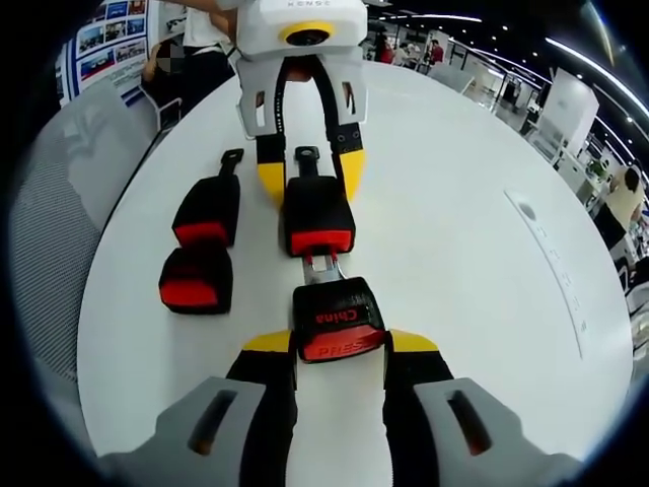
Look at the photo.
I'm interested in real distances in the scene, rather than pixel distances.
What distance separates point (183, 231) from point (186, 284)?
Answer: 1.9 inches
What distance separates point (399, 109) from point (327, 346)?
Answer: 18.7 inches
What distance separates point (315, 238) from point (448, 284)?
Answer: 4.6 inches
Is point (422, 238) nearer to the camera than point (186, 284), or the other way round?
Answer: point (186, 284)
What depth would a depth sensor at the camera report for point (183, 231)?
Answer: 5.4 inches
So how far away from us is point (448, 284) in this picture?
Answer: 6.4 inches
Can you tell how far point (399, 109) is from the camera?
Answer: 15.4 inches
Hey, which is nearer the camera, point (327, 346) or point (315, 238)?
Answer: point (327, 346)
